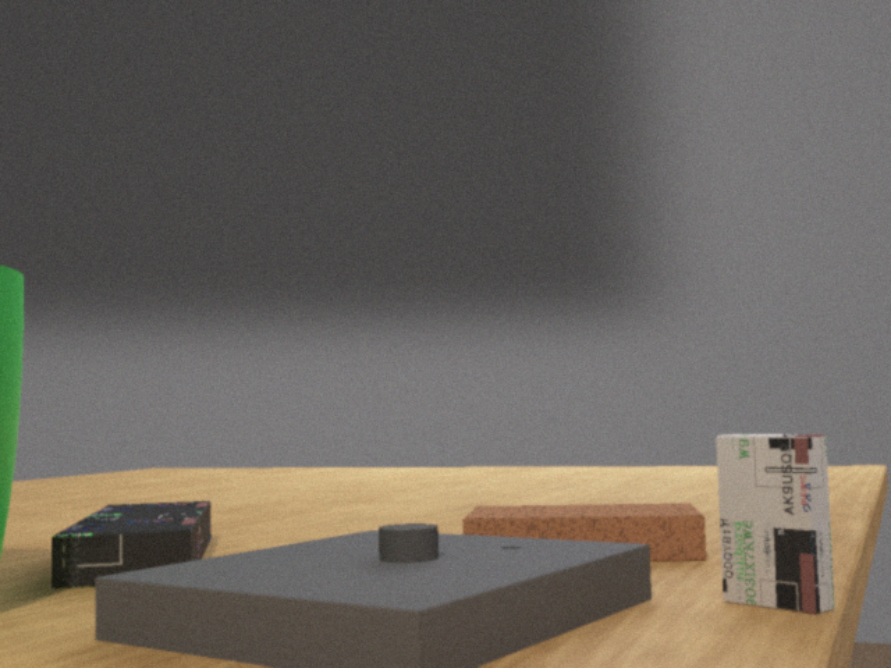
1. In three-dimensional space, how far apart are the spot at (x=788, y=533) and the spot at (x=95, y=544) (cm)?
About 32.7 cm.
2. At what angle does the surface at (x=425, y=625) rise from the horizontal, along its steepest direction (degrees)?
About 90 deg.
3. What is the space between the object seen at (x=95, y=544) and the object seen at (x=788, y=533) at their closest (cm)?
About 25.9 cm.
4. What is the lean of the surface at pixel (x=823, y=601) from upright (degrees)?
About 1 deg.
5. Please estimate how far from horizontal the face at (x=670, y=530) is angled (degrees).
About 90 deg.
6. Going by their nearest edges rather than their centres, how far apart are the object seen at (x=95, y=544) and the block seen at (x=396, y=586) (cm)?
About 7.3 cm.
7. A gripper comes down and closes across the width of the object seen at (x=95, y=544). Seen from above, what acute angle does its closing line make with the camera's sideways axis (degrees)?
About 9 deg.
